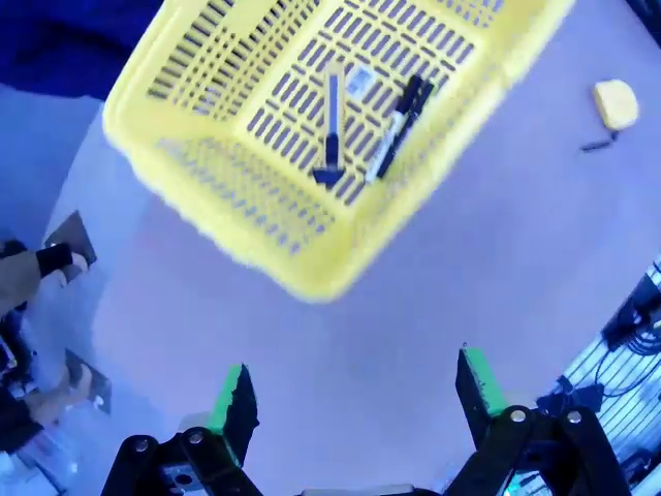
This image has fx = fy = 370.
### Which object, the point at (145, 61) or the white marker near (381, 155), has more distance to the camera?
the white marker near (381, 155)

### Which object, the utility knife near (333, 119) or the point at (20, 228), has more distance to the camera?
the point at (20, 228)

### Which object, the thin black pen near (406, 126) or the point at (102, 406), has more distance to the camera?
the point at (102, 406)

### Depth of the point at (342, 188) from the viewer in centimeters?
roughly 43.1 centimeters

